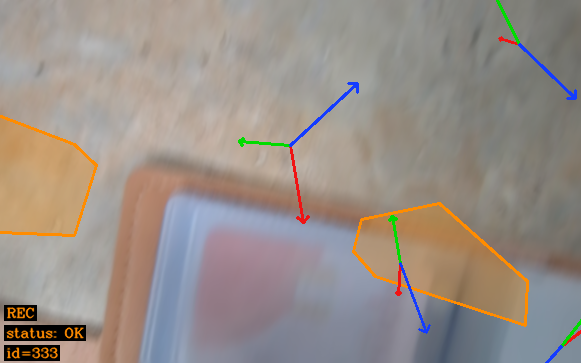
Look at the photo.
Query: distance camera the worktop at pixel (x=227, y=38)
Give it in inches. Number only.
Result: 3.8
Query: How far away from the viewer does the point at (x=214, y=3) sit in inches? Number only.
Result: 3.8
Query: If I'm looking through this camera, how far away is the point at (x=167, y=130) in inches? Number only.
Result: 3.7
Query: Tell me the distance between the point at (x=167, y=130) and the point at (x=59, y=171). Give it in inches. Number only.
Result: 1.1
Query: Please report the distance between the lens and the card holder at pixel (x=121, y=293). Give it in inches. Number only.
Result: 3.5
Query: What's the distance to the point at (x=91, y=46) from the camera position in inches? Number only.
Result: 3.6
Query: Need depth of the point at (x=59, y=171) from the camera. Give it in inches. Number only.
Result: 3.5
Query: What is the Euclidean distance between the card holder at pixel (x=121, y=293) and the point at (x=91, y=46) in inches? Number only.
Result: 2.2
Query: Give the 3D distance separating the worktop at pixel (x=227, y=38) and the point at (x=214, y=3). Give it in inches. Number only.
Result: 0.3
